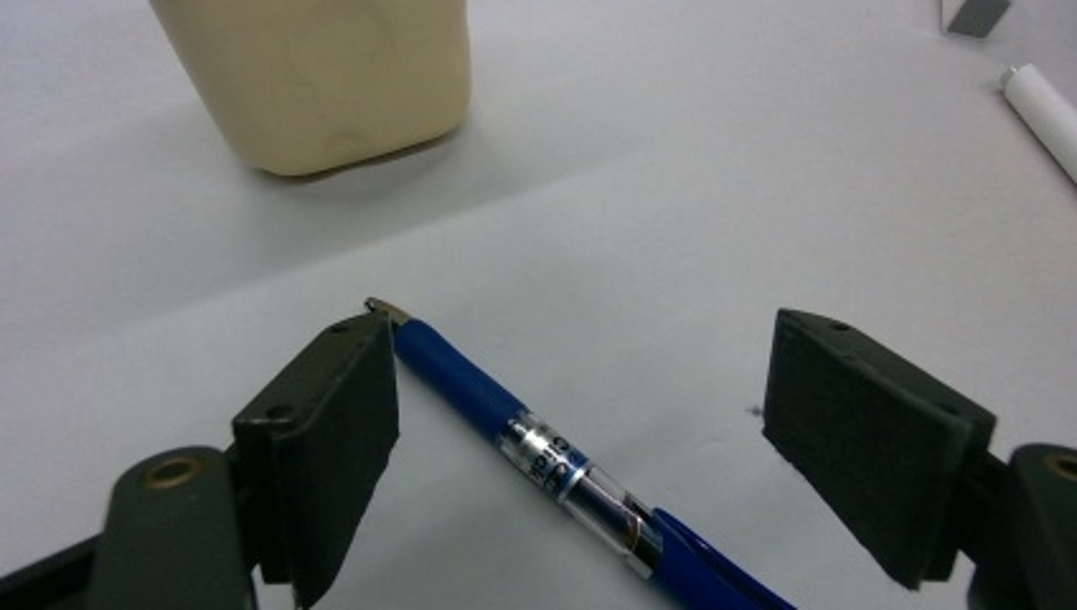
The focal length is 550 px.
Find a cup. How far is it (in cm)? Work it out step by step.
Pixel: (323, 77)
Edges: (196, 88), (468, 88)
Size in pixels = 468 - 196 = 272 px
Real size ≈ 8.0 cm
Distance = focal length * real size / size in pixels = 550 * 8.0 / 272 = 16.2 cm
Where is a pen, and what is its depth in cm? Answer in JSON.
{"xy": [560, 463], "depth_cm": 12.3}
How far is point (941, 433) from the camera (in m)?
0.064
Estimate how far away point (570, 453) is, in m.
0.125
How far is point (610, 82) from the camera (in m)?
0.228
